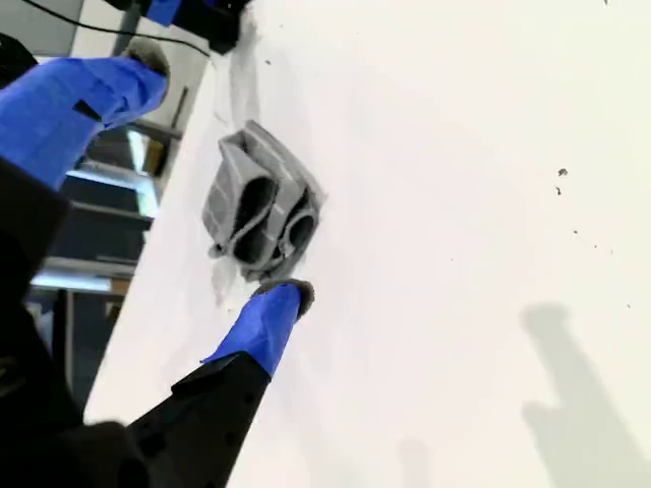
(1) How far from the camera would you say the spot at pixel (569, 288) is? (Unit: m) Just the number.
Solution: 0.187
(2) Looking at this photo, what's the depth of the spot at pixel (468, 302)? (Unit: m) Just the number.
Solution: 0.222
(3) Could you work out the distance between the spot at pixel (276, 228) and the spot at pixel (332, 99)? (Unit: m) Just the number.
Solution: 0.102
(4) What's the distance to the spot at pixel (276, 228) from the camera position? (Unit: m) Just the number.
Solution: 0.320
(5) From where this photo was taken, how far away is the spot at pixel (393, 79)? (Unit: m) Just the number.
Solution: 0.285
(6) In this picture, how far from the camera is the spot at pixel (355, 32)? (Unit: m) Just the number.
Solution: 0.321
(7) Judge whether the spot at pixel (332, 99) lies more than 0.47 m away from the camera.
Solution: no
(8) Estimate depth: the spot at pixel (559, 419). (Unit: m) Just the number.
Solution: 0.183
